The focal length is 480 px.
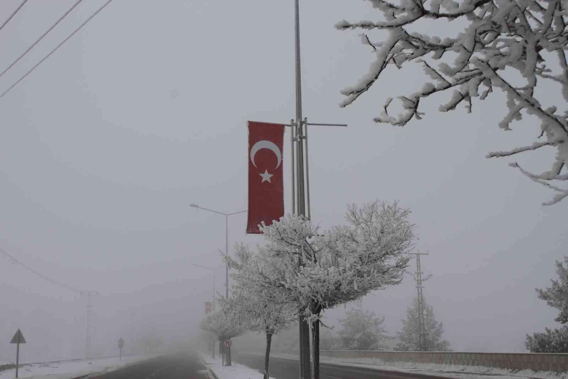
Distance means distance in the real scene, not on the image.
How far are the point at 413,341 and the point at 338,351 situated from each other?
12947mm

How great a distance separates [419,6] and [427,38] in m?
0.37

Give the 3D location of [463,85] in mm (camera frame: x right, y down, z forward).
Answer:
(1115, -644, 2965)

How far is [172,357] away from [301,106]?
7569 cm

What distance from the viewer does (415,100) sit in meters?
3.07

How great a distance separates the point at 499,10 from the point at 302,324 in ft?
31.9

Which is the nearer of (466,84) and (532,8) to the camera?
(532,8)

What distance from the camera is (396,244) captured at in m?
9.56

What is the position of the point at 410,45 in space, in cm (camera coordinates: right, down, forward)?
(73, -83, 276)

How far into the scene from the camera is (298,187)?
11.6 metres

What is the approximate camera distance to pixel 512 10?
248 centimetres

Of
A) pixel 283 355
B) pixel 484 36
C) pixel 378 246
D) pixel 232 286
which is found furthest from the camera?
pixel 283 355

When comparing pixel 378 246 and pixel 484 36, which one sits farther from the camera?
pixel 378 246

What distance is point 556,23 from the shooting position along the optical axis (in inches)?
98.1

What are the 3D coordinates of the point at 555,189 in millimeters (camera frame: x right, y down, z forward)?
(1594, 1, 2805)

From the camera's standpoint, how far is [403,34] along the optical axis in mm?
2715

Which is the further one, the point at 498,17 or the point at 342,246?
the point at 342,246

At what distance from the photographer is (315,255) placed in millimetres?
10328

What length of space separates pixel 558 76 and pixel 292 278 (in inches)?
311

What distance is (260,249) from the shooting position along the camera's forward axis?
10367 millimetres

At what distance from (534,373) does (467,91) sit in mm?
22594

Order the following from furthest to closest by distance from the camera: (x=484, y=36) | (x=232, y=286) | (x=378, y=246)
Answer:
(x=232, y=286) > (x=378, y=246) > (x=484, y=36)

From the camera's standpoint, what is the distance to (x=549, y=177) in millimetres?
2750
